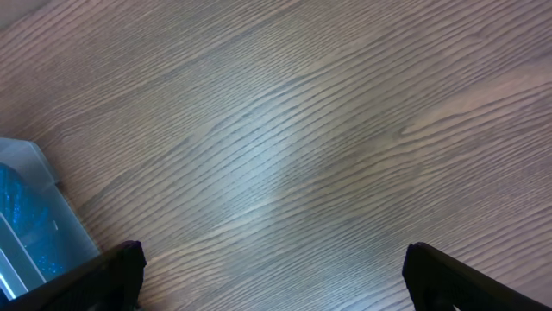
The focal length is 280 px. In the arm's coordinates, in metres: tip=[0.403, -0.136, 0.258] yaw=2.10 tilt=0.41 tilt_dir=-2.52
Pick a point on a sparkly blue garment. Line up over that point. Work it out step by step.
Sparkly blue garment: pixel (23, 206)
Spot straight below the gripper: (282, 177)
Offset right in the picture ≈ -0.298 m
Offset up in the picture ≈ -0.033 m
Picture right, in the arm's axes = (cos(yaw), sin(yaw)) = (cos(2.10), sin(2.10)) = (-0.505, 0.863)
Picture up, in the arm's axes = (-sin(yaw), cos(yaw)) = (-0.863, -0.505)
Move = offset right · picture right + offset up · picture up = -0.298 · (-0.505, 0.863) + (-0.033) · (-0.863, -0.505) = (0.179, -0.241) m
Goal = tip + move = (0.403, -0.136) + (0.179, -0.241) = (0.582, -0.377) m
Distance to move = √(0.179² + (-0.241)²) = 0.300 m
Lined up before moving (within 0.02 m)? 0.300 ≥ 0.02, so no
